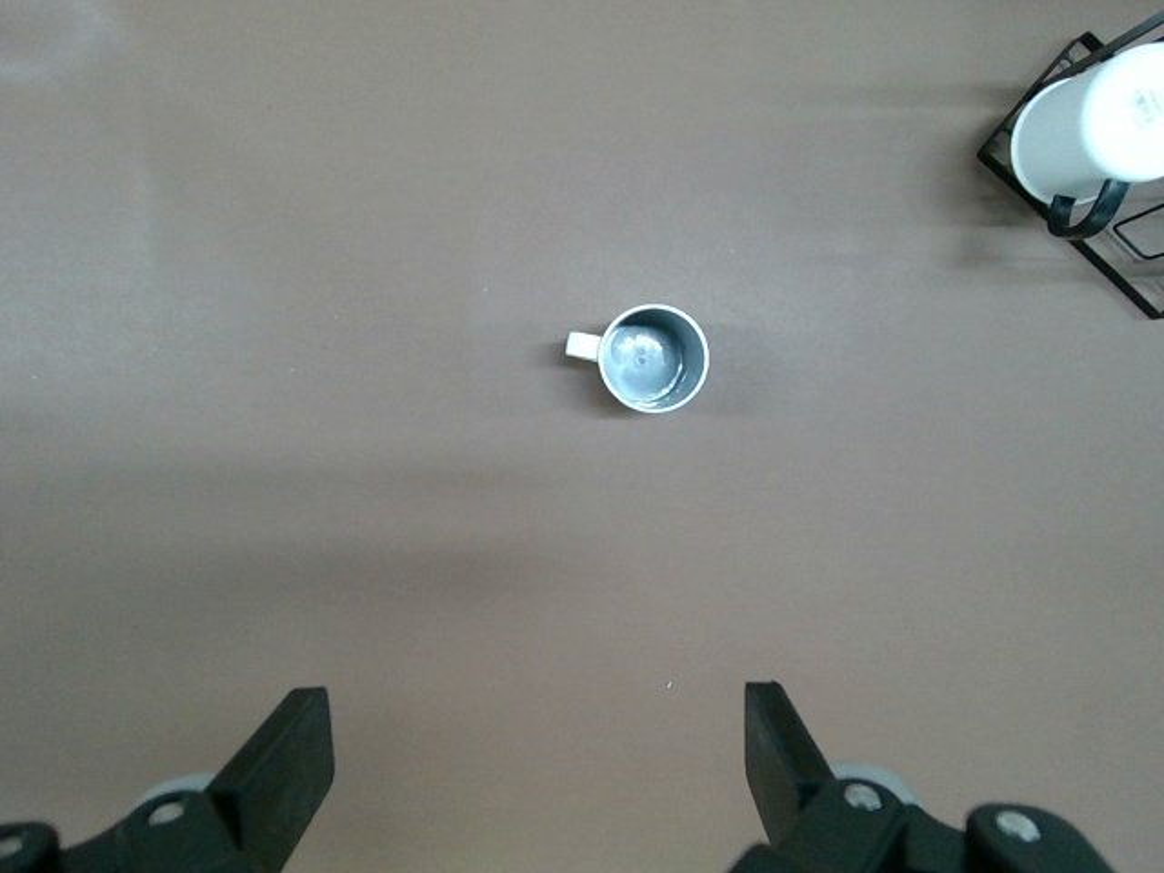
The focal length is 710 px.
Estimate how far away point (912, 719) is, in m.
0.657
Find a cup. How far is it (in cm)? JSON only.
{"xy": [652, 350], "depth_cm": 59.7}
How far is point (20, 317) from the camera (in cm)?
61.0
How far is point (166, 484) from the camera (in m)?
0.627
